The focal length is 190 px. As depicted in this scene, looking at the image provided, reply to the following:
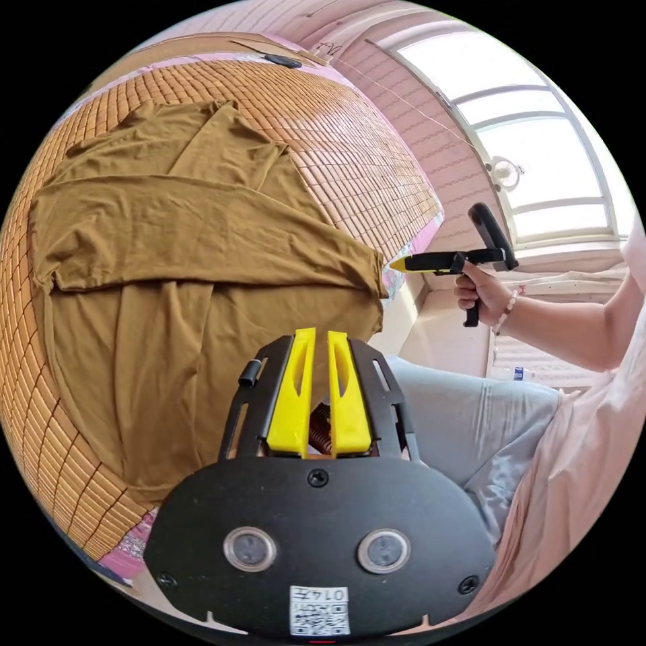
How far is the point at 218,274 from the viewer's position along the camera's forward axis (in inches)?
7.94

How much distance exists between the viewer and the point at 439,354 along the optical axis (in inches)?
48.02

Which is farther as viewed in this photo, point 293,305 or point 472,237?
point 472,237

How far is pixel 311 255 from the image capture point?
0.964 feet

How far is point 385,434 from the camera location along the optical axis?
2.46 inches

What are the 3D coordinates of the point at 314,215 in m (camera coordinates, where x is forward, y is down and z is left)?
(0.310, -0.205, 0.020)

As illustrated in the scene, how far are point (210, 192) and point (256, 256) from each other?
12.6 cm

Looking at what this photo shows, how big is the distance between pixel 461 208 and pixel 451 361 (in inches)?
46.77

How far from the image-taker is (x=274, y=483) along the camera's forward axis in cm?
4.3

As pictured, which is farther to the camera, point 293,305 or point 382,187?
point 382,187

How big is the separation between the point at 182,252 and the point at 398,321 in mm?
1591

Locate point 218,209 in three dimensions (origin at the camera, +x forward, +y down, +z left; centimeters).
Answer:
(20.6, -16.3, 14.7)

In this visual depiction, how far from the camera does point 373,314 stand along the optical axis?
0.386 m

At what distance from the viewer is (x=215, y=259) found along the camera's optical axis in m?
0.199

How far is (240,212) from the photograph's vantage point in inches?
8.88

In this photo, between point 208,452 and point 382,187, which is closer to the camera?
point 208,452

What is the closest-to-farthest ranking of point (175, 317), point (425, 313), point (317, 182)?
point (175, 317)
point (317, 182)
point (425, 313)

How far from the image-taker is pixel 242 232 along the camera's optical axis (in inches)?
8.91

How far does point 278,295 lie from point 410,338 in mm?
1570

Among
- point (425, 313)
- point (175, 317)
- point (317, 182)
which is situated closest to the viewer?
point (175, 317)

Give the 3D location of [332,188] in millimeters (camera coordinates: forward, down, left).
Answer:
(339, -297, -14)

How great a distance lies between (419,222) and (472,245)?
3.692 ft

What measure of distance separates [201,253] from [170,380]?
0.499 ft
